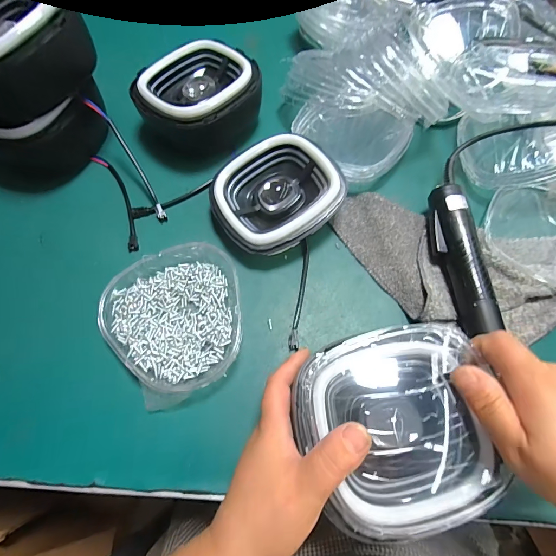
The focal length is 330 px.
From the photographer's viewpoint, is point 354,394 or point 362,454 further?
point 354,394

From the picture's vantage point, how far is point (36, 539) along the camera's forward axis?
0.548m

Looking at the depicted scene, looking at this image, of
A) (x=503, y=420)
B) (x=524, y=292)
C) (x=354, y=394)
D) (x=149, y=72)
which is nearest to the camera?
(x=503, y=420)

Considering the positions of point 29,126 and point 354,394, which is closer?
point 354,394

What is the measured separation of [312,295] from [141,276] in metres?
0.185

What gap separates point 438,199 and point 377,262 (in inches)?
3.73

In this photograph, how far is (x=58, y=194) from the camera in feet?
1.374

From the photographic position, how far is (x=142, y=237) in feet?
1.286

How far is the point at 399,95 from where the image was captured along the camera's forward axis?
376mm

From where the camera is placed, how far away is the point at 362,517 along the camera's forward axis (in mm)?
212

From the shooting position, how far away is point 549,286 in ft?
1.144

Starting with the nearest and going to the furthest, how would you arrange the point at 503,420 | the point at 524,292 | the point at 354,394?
the point at 503,420 < the point at 354,394 < the point at 524,292

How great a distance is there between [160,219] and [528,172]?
42.2 centimetres

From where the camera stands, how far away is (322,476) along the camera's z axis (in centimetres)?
20.0

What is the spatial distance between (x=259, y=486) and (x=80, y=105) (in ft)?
1.458

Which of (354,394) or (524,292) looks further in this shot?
(524,292)

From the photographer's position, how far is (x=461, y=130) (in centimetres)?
44.4

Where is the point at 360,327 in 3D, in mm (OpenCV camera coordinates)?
(86, 51, 348)

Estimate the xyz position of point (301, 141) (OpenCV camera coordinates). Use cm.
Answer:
(2.6, -15.4, 37.8)

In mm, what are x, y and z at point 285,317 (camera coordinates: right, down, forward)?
(8, 42, 352)

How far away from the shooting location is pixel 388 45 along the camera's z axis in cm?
36.3

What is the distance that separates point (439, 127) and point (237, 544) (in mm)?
515

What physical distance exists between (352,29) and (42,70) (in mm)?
396
